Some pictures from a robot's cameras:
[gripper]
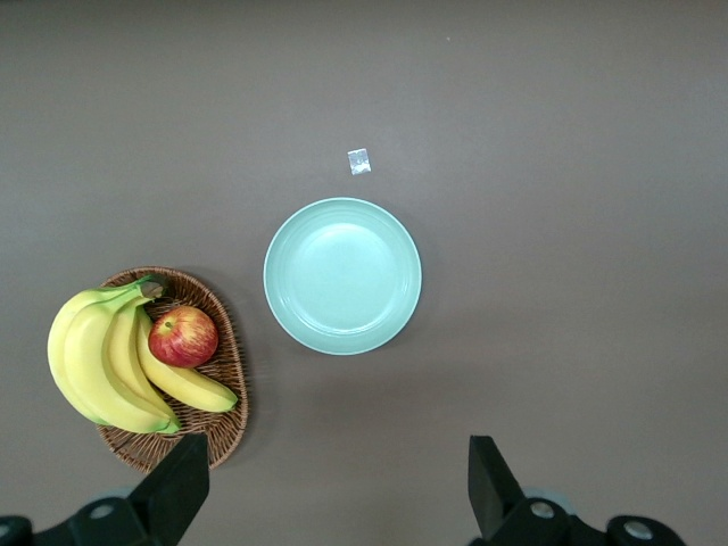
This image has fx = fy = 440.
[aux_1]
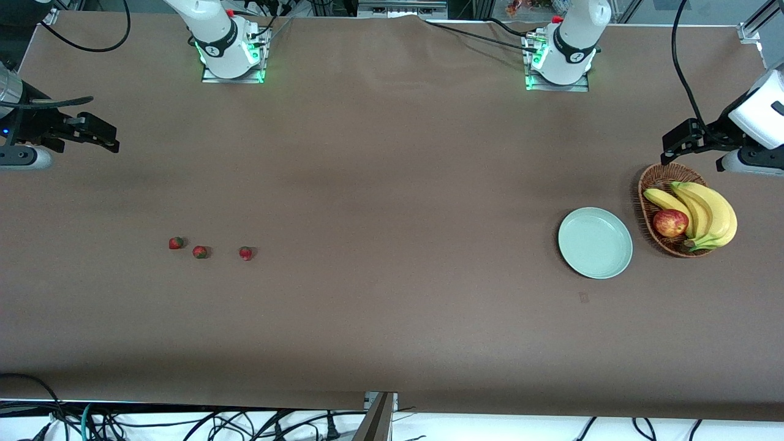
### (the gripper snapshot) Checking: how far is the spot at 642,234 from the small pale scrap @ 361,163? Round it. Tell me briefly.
Just about 37 cm.

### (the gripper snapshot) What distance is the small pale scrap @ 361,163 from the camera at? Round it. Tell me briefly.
Approximately 56 cm.

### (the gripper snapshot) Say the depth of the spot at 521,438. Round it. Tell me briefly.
Approximately 59 cm.

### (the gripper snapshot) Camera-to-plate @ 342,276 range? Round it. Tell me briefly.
57 cm.

